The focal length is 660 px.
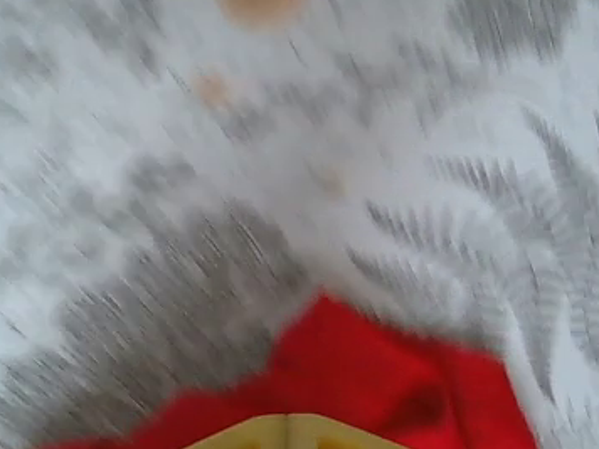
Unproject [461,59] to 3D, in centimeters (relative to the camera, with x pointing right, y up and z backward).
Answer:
(6.6, 6.8, -26.9)

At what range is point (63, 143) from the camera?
288 mm

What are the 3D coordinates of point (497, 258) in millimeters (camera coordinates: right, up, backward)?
(77, -13, -259)

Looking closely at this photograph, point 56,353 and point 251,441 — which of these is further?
point 56,353

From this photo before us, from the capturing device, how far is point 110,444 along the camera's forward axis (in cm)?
27.2

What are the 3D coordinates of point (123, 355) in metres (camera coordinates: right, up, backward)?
(-0.074, -0.055, -0.275)

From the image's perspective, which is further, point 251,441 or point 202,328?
point 202,328

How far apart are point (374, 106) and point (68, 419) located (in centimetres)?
18.3

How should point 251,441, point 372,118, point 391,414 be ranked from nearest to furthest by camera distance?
point 251,441 → point 391,414 → point 372,118

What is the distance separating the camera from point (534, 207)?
259 millimetres

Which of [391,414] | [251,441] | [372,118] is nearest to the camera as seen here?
[251,441]

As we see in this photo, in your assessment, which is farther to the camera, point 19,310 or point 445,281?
point 19,310

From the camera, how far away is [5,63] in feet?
0.97

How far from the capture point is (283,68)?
0.913ft

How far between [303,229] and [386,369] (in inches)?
2.51

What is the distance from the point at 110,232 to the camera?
28.1 cm

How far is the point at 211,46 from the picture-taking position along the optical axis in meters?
0.28

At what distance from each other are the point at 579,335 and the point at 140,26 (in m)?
0.22

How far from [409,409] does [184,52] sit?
175 millimetres

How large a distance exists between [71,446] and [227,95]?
162 millimetres

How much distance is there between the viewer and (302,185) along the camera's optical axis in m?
0.27

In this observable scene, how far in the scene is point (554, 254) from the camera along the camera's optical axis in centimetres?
25.7

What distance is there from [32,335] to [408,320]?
6.26 inches
